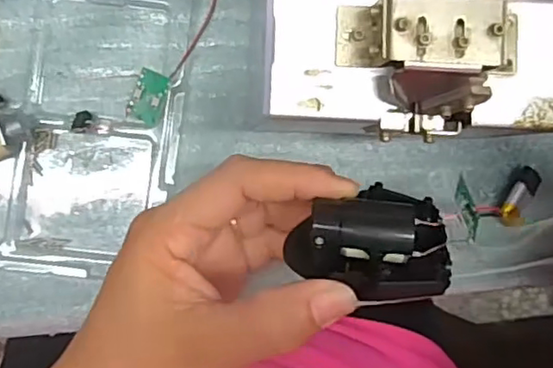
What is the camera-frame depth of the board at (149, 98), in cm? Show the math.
Edge pixels: (160, 72), (141, 124)
Real size across the view ≈ 2.8 cm
Size in pixels = √((160 − 141)² + (124 − 72)²) = 55 px
Focal length ≈ 600 px
Depth = focal length × real size / size in pixels = 600 × 2.8 / 55 = 30.5 cm
